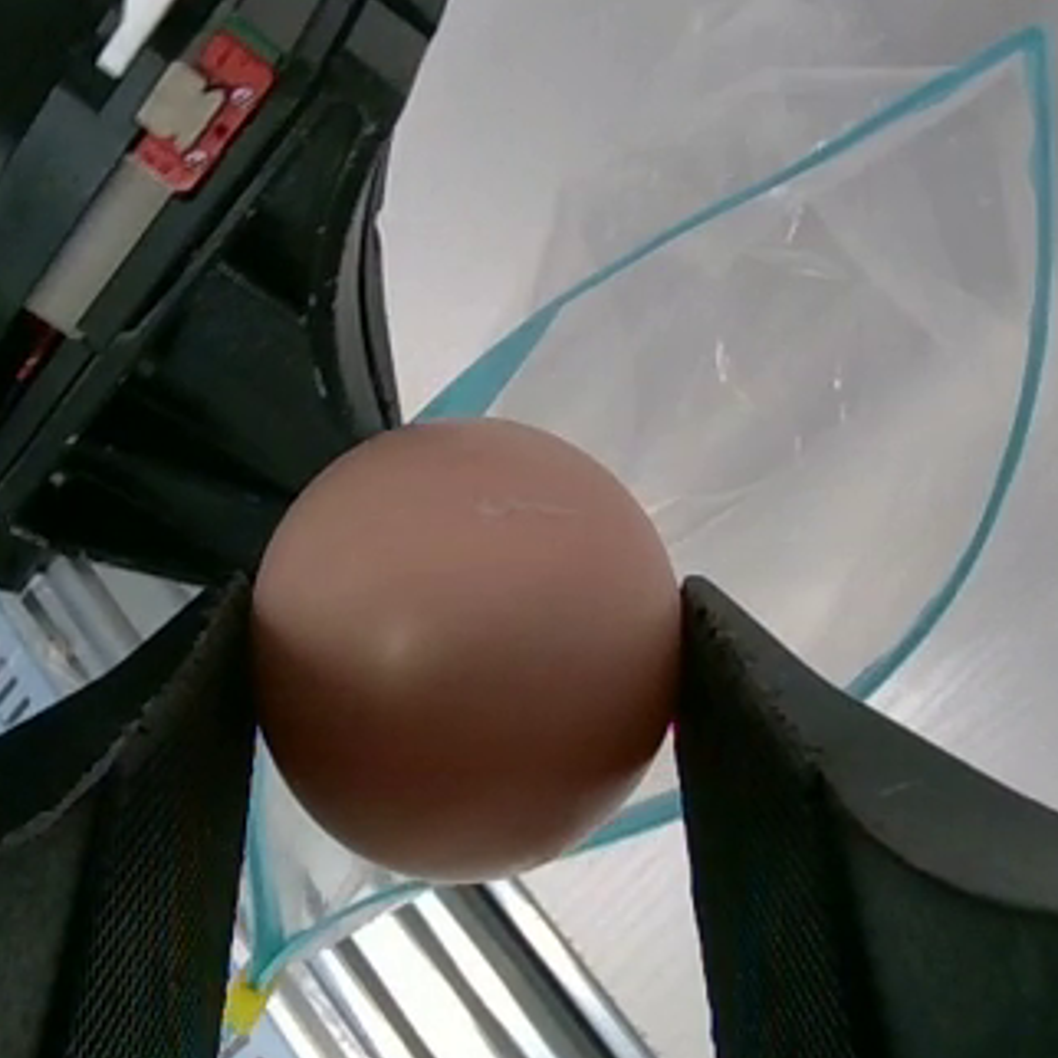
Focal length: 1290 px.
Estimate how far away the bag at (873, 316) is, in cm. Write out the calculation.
Real span ≈ 15.0 cm
Opposite edges: (621, 156), (1034, 419)
Span in the image = sqrt((1034 - 621)^2 + (419 - 156)^2) = 490 px
Depth = focal length * real span / span in the image = 1290 * 15.0 / 490 = 39.5 cm
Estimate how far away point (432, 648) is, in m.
0.12
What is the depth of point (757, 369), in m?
0.39
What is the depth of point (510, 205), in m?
0.43
